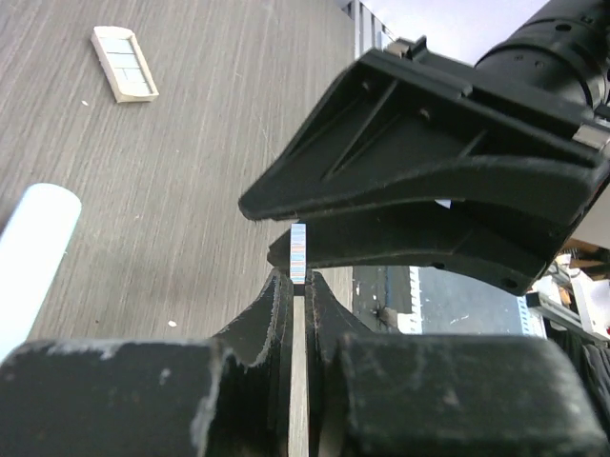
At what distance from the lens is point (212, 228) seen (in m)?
0.31

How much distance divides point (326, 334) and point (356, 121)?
0.337 ft

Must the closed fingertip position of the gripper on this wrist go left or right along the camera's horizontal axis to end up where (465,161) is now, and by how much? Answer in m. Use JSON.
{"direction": "right", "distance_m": 0.055}

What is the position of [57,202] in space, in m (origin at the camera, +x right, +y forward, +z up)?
(-0.131, 0.195, 0.015)

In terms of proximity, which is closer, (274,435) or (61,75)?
(274,435)

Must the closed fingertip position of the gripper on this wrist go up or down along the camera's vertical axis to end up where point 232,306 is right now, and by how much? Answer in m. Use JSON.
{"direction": "down", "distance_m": 0.043}

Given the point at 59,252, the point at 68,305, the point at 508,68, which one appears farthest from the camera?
the point at 68,305

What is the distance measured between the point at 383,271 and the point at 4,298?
1.200ft

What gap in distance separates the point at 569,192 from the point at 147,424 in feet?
0.41

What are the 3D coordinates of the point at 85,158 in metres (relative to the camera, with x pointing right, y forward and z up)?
(-0.155, 0.260, 0.050)

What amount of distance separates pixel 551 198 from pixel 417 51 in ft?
0.26

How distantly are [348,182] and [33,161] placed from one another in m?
0.22

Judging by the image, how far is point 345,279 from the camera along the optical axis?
1.327 ft

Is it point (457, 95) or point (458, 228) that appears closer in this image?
point (457, 95)

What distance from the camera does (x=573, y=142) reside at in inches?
4.60

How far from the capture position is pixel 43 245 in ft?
0.62

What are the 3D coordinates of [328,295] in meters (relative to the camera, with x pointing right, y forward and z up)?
(0.007, 0.110, -0.019)

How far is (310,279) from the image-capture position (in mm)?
126

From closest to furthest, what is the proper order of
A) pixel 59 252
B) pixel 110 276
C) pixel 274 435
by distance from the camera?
pixel 274 435
pixel 59 252
pixel 110 276

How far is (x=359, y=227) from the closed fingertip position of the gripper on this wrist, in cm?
4.8

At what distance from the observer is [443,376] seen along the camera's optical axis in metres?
0.03

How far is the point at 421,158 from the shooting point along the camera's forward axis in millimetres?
138

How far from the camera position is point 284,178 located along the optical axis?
15.1 cm

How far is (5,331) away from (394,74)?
0.682ft

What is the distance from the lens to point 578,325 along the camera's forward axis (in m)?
0.85

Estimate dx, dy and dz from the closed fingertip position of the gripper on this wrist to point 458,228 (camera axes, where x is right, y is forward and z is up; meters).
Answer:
(0.074, 0.022, 0.019)
